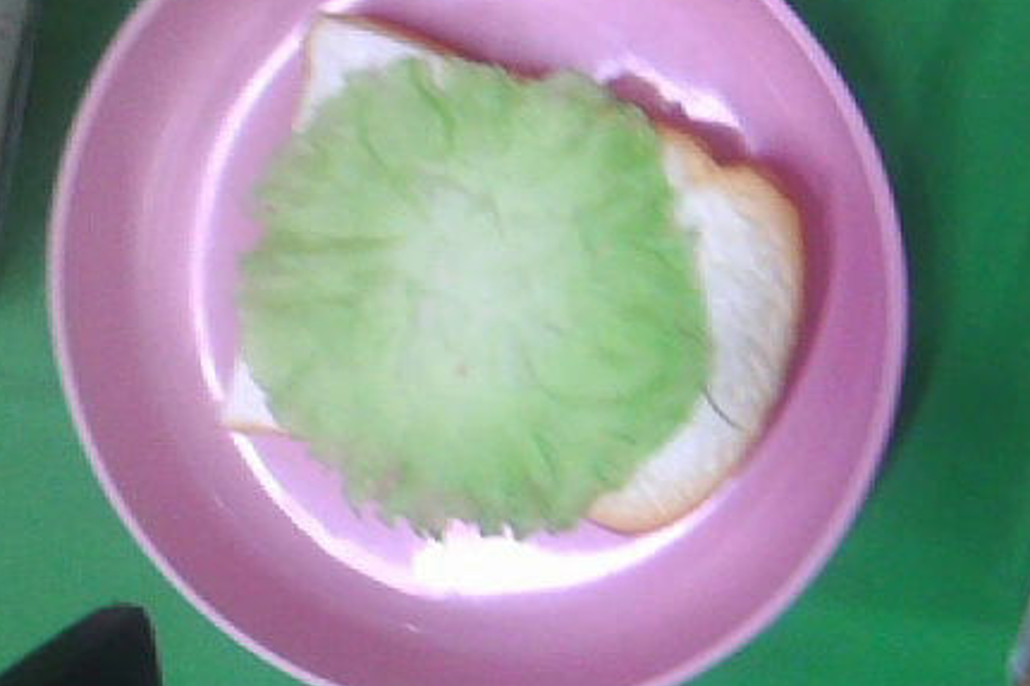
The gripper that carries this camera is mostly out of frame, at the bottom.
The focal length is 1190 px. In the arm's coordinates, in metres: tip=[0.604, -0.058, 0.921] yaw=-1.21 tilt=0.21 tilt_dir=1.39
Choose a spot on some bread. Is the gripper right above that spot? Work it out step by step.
Bread: at (737, 218)
Where the gripper would land: (705, 329)
Offset right in the picture ≈ 0.006 m
Offset up in the picture ≈ 0.024 m
Picture right, in the arm's axes = (cos(yaw), sin(yaw)) = (cos(-1.21), sin(-1.21)) = (0.353, -0.936)
Picture up, in the arm's axes = (-sin(yaw), cos(yaw)) = (0.936, 0.353)
Move = offset right * picture right + offset up * picture up = 0.006 * (0.353, -0.936) + 0.024 * (0.936, 0.353) = (0.025, 0.003) m
Target = tip + move = (0.604, -0.058) + (0.025, 0.003) = (0.629, -0.055) m
Length of the move = sqrt(0.025^2 + 0.003^2) = 0.025 m
Lined up (within 0.02 m)? 0.025 >= 0.02, so no
